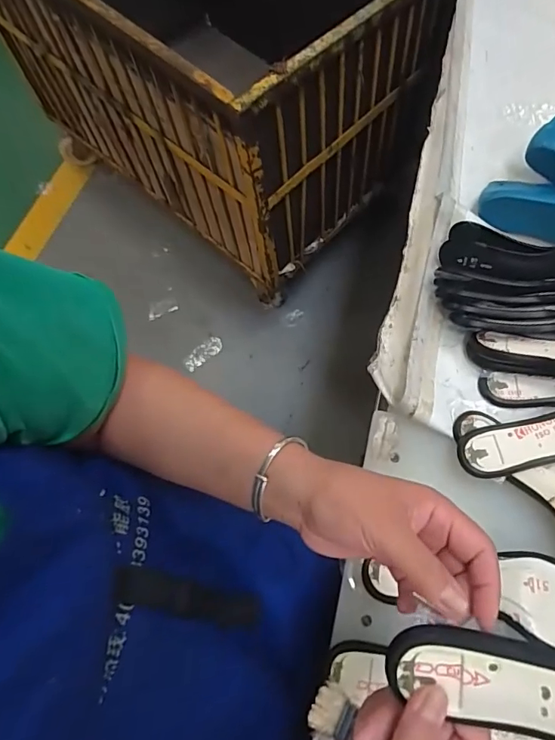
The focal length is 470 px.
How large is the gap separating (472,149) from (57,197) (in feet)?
5.82

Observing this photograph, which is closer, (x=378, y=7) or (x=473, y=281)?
(x=473, y=281)

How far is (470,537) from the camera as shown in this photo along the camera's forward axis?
0.28 metres

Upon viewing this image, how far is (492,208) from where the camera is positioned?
573 millimetres

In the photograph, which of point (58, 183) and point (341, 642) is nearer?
point (341, 642)

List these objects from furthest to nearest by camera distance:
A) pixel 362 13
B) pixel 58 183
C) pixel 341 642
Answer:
pixel 58 183
pixel 362 13
pixel 341 642

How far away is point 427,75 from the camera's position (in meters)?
1.10

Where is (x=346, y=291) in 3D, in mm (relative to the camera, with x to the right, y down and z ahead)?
(248, -269, 1499)

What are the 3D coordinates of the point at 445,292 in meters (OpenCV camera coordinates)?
(0.207, -0.096, 0.525)

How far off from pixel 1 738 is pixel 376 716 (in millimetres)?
184

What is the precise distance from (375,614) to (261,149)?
78.6 centimetres

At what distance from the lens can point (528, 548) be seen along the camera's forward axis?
0.44 metres

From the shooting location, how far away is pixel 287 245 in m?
1.24

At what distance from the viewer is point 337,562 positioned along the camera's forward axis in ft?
1.57

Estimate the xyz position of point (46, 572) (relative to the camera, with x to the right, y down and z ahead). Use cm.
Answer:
(-10.6, 9.5, 26.0)

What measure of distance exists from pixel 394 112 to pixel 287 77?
1.775 feet

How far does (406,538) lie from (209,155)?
96.1cm

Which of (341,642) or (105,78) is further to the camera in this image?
(105,78)

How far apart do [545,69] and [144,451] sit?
3.212ft

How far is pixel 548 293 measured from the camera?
0.49 m

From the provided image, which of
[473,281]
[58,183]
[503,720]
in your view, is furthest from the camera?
[58,183]

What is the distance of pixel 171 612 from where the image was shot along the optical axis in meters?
0.39

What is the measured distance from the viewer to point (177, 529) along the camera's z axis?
1.416ft
